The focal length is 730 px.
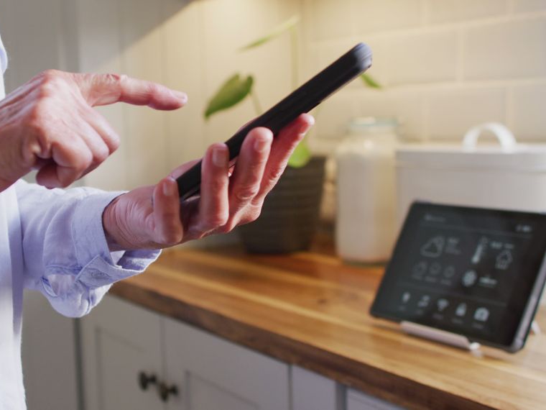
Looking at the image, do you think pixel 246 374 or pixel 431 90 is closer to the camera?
pixel 246 374

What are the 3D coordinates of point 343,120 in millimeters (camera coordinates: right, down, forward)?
(150, -179, 1550)

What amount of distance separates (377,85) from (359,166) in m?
0.17

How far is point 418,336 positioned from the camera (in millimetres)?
898

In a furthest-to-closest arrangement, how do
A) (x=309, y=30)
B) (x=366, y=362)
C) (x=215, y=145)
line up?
(x=309, y=30) → (x=366, y=362) → (x=215, y=145)

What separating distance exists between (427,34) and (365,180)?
1.01ft

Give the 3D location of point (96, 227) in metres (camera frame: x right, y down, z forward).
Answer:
(-0.16, 0.02, 0.66)

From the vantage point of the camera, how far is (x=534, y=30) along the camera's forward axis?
1191 millimetres

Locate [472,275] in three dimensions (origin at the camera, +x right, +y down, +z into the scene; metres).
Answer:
(0.25, 0.09, 0.92)

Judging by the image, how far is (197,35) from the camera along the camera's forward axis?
4.85 ft

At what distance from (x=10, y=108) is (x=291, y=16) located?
119 cm

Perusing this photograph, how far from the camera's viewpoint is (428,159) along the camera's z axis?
1101 mm

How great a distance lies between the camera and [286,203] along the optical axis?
140 centimetres

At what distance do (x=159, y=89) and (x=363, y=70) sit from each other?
0.53 feet

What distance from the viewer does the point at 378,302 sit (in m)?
0.96

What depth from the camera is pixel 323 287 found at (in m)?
1.14

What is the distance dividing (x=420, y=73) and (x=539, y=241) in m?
0.57

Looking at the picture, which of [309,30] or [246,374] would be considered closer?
[246,374]

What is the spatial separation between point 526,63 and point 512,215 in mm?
388

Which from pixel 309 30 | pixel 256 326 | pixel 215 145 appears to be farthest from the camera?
pixel 309 30

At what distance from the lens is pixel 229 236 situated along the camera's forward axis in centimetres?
158

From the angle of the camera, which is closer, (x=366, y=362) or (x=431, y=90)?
(x=366, y=362)

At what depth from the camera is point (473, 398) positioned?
0.69m
